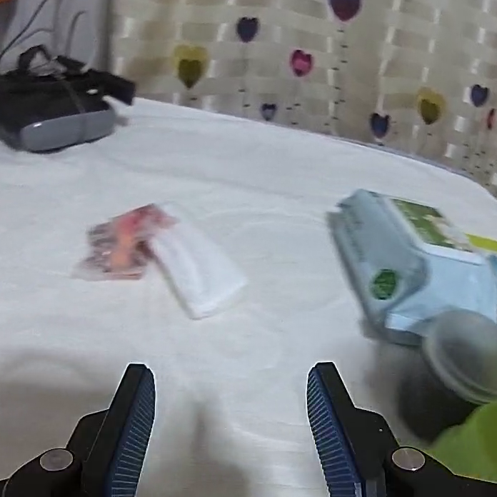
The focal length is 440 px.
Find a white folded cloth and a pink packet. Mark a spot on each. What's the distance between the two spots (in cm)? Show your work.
White folded cloth: at (205, 273), depth: about 29.4 cm
Pink packet: at (126, 244), depth: about 29.0 cm
Gap across the image: about 5.6 cm
Depth gap = 29.4 - 29.0 = 0.4 cm
Total distance = sqrt(gap across the image^2 + depth gap^2) = sqrt(5.6^2 + 0.4^2) = 5.6 cm
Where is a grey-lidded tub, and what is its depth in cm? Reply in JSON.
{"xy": [473, 358], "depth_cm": 21.9}
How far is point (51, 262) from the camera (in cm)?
30.0
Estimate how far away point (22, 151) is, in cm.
42.0
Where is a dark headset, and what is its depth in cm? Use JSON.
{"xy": [51, 112], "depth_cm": 40.6}
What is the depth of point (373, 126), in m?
0.75
